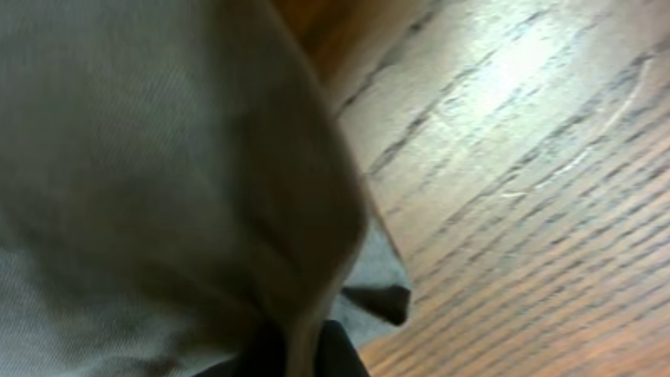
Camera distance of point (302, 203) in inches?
Around 3.1 in.

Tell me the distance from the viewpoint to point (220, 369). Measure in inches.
Around 4.0 in.

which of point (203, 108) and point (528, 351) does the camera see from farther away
Point (528, 351).

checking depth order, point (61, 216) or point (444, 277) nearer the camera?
Point (61, 216).

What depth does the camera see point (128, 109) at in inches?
Around 2.6 in.

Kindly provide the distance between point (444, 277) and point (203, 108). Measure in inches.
Around 2.1 in.

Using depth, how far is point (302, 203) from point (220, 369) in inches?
Around 1.7 in.

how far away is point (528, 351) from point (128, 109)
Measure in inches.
Around 3.6 in.

